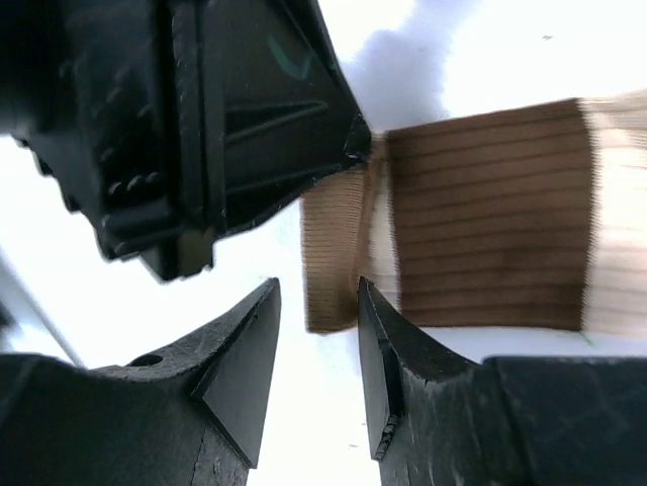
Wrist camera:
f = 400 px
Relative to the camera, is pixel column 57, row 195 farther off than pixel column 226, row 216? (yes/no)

Yes

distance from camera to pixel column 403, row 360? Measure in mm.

Pixel column 403, row 360 lies at roughly 75 mm from the camera.

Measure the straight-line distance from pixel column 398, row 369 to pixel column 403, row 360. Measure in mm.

Pixel column 403, row 360 lies at a distance from pixel column 398, row 369 of about 5 mm.

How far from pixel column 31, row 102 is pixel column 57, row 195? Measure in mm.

The vector from pixel column 57, row 195 to pixel column 31, row 102 has a length of 221 mm.

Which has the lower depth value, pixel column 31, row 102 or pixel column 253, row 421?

Of pixel column 31, row 102 and pixel column 253, row 421, the camera is closer to pixel column 31, row 102.

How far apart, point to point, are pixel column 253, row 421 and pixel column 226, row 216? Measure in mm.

The actual distance between pixel column 253, row 421 and pixel column 226, row 216 is close to 56 mm.

